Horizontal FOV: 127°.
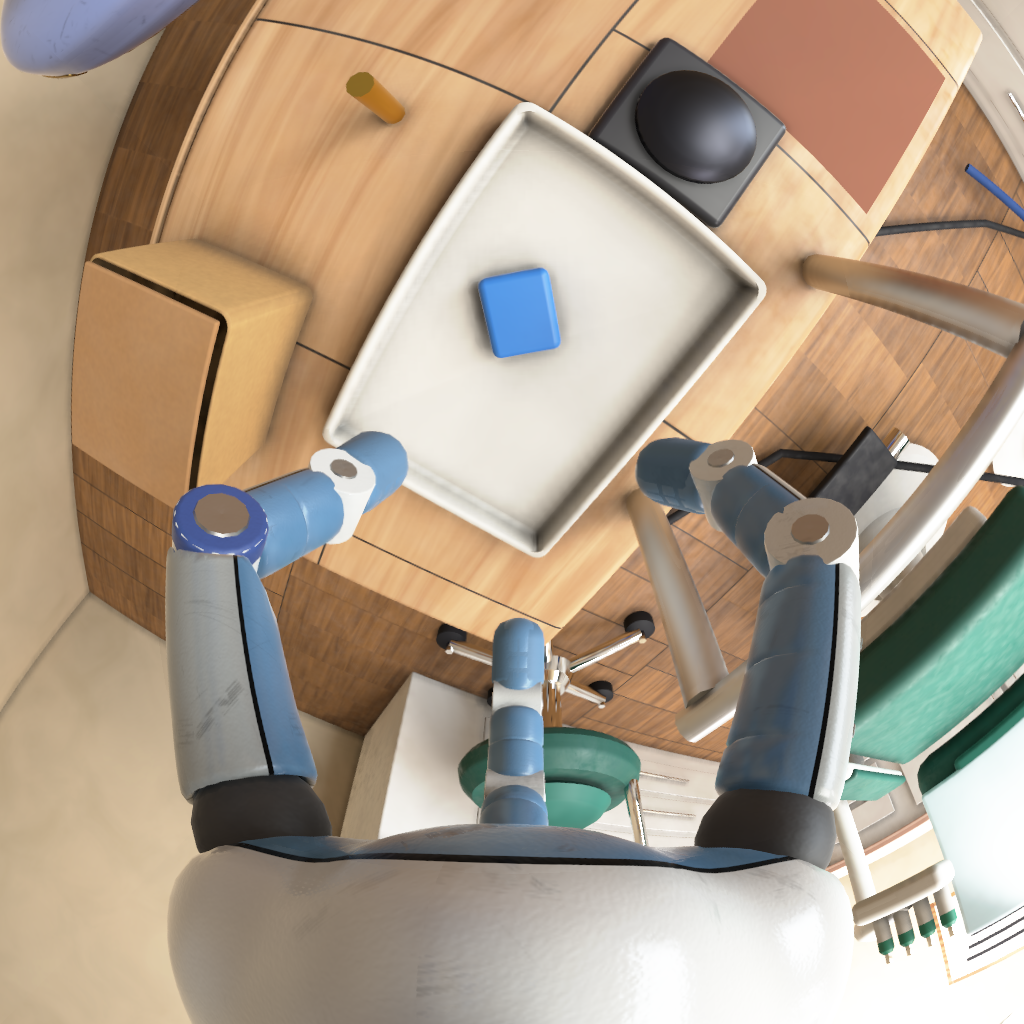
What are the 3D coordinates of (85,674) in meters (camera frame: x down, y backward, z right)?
(0.788, -1.448, -2.068)

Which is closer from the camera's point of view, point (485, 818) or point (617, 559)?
point (485, 818)

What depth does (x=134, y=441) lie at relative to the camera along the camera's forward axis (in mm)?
244

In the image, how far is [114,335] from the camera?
0.202 m

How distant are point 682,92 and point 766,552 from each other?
12.50 inches

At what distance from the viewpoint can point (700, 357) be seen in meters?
0.310

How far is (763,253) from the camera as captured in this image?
0.282 metres

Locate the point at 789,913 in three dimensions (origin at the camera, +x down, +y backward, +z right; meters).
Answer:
(0.037, -0.025, 0.025)

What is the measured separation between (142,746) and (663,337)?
2.431 m

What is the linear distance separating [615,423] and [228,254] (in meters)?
0.348

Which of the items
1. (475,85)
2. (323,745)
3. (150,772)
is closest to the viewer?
(475,85)

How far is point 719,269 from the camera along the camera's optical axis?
11.35 inches

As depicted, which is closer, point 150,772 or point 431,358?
point 431,358

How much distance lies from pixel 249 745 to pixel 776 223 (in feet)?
1.349

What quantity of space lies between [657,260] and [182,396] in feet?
1.098

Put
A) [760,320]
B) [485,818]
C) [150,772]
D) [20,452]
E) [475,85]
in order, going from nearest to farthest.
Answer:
[485,818]
[475,85]
[760,320]
[20,452]
[150,772]

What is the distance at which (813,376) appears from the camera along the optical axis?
1087 millimetres

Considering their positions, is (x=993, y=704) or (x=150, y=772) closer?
(x=993, y=704)

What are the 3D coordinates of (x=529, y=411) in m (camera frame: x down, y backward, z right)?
(-0.080, -0.359, 0.014)

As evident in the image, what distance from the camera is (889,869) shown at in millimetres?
1596

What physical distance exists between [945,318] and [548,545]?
345 millimetres

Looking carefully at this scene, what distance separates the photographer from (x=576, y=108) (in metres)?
0.234

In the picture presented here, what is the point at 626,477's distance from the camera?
0.395 meters
